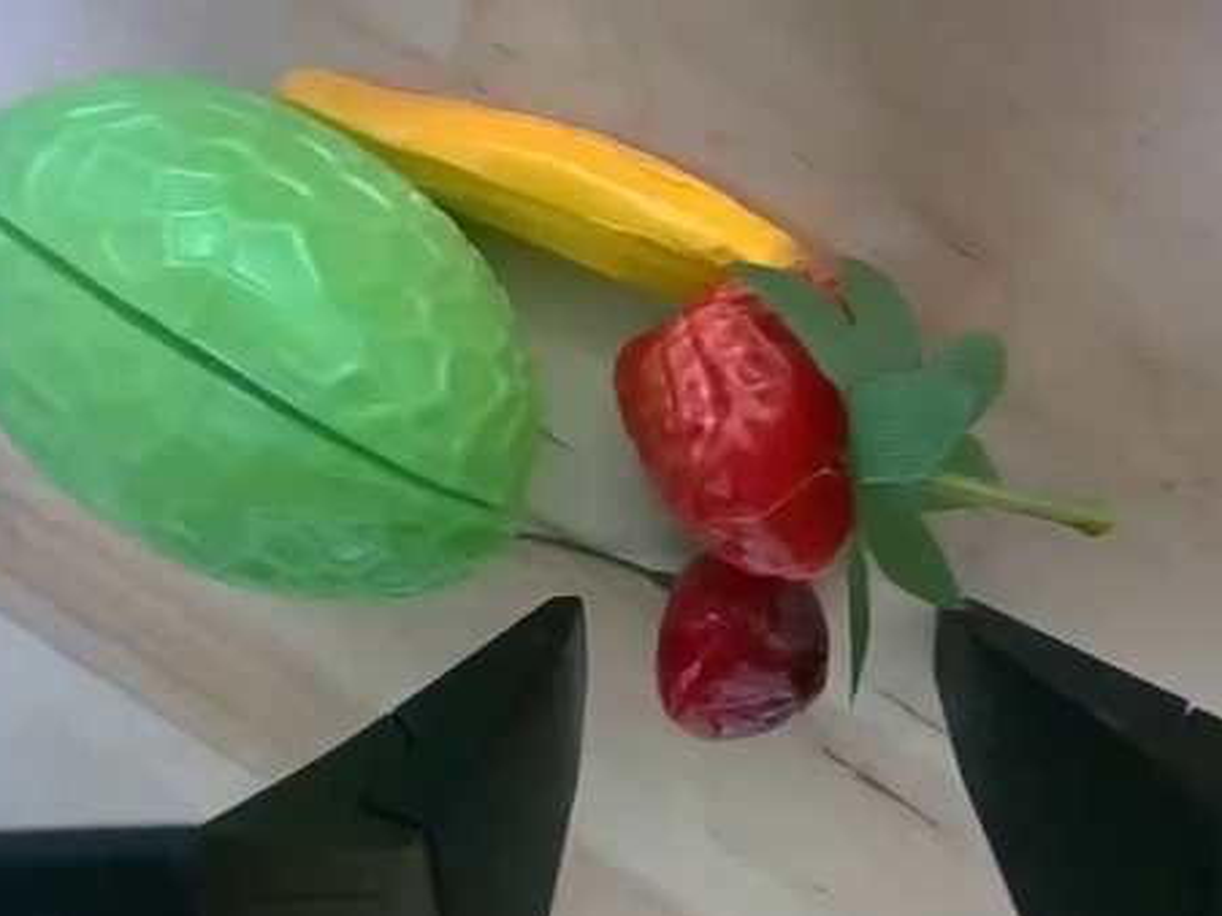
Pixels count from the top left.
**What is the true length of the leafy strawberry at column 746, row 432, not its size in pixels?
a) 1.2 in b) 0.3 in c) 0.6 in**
a) 1.2 in

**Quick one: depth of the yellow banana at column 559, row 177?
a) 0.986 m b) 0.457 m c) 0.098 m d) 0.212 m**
c) 0.098 m

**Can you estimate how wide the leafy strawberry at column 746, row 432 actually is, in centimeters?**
2.0 cm

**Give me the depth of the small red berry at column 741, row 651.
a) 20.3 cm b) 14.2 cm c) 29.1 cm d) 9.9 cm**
d) 9.9 cm

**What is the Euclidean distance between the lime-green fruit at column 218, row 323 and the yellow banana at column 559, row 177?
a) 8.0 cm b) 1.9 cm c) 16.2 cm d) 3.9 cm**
d) 3.9 cm

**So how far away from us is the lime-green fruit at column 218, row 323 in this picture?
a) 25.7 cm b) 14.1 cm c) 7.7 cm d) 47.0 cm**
c) 7.7 cm

